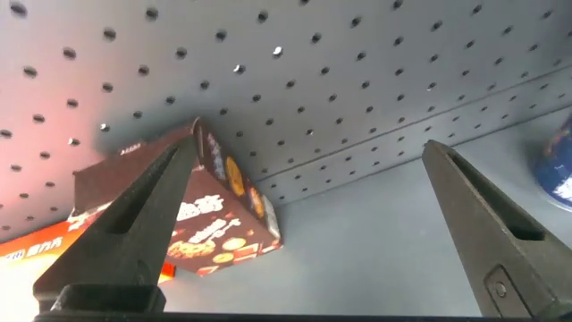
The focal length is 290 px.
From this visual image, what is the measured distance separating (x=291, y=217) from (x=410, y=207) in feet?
0.372

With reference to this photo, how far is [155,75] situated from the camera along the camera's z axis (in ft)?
0.565

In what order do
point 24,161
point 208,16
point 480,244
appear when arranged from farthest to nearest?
1. point 24,161
2. point 208,16
3. point 480,244

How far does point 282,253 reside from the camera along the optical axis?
0.925 ft

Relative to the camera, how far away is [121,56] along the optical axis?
6.26 inches

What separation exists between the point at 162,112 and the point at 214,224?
0.088 m

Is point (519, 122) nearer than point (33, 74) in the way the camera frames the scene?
No

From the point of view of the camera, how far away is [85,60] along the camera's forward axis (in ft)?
0.515

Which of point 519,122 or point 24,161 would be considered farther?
point 519,122

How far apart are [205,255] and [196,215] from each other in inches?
2.68

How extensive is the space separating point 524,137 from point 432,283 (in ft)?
0.551

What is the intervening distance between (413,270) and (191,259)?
188 mm

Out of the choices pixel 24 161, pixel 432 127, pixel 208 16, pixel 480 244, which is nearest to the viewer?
pixel 480 244

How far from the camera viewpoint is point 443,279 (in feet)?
0.755

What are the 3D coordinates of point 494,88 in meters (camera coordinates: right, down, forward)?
(0.168, -0.062, 0.238)

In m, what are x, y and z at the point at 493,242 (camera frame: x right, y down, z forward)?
(0.060, 0.023, 0.085)

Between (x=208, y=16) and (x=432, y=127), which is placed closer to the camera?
(x=208, y=16)

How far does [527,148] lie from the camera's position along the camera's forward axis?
0.884 ft

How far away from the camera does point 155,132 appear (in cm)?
20.5

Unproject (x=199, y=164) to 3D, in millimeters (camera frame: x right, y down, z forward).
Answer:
(-50, 0, 168)

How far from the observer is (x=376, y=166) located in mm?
290

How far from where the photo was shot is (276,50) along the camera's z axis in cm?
17.9

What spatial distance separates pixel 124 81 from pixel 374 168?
0.225 m
